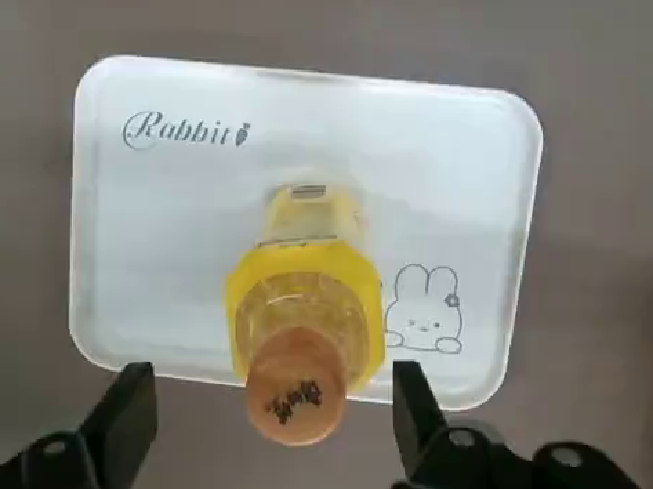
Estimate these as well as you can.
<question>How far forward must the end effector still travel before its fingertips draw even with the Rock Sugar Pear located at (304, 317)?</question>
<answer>1.8 centimeters</answer>
